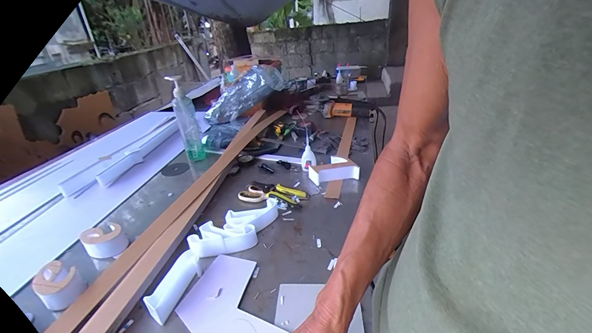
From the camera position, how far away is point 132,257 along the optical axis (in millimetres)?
573

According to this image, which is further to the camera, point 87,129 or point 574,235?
point 87,129

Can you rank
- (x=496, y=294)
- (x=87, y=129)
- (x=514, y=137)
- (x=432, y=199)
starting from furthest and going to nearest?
(x=87, y=129), (x=432, y=199), (x=496, y=294), (x=514, y=137)

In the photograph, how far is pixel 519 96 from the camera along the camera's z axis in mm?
158

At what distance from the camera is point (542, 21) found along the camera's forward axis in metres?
0.142

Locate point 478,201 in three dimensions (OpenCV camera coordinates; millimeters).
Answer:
(135, 26, 210)

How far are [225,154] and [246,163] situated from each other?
75 millimetres

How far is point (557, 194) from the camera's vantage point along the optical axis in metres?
0.145

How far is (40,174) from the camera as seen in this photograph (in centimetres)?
95.2

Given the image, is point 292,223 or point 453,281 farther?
point 292,223

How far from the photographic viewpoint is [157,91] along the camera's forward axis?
102.53 inches

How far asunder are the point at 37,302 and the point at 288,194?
539 mm

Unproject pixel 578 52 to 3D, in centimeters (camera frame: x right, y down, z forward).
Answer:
(12.9, -5.2, 12.9)

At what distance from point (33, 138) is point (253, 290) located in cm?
178.1

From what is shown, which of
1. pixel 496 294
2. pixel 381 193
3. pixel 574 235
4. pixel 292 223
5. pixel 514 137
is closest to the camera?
pixel 574 235

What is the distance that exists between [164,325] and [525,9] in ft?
1.899

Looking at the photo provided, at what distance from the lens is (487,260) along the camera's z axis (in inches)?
7.95

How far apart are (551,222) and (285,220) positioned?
564 mm

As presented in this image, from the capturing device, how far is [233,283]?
51.9 centimetres

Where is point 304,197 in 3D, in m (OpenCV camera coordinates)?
(0.023, 0.081, 0.746)

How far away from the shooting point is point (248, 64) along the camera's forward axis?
1.627m

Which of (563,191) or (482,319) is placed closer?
(563,191)
